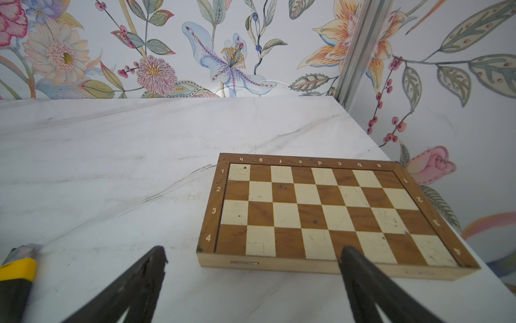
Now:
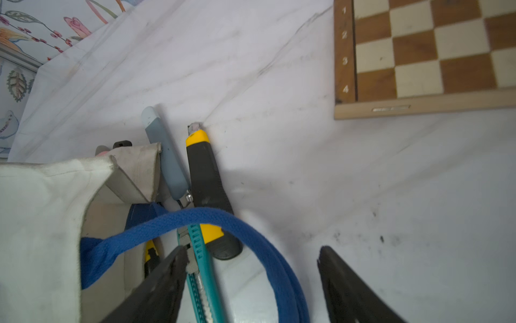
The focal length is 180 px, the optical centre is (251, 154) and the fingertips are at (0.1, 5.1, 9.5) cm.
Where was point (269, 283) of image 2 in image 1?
out of view
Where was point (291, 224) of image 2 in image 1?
out of view
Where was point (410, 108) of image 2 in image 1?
[259, 264]
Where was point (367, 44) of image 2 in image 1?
[232, 201]
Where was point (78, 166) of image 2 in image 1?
out of view
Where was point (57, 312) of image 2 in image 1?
out of view
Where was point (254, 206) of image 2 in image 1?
out of view
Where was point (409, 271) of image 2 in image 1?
out of view
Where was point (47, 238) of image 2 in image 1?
out of view
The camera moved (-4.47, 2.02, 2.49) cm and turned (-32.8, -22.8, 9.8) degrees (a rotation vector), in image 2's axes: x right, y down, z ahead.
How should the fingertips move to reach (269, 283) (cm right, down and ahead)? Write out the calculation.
In image 1: out of view, so can't triangulate
Estimated depth ≈ 13.1 cm
Right of the camera ≈ 1.3 cm
Down from the camera ≈ 8.7 cm
From the fingertips = (right, down, depth) - fingertips = (1.3, 8.7, 13.1) - (0.1, 5.1, 9.5) = (1.2, 3.6, 3.6) cm
Between the fingers? no
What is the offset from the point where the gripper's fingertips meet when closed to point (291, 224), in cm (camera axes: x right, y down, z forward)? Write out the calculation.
In image 1: out of view, so can't triangulate
Estimated depth ≈ 17.3 cm
Right of the camera ≈ 3.8 cm
Down from the camera ≈ 6.2 cm
From the fingertips = (right, down, depth) - fingertips = (3.8, 6.2, 17.3) - (0.1, 5.1, 9.5) = (3.7, 1.1, 7.8) cm
Between the fingers? no
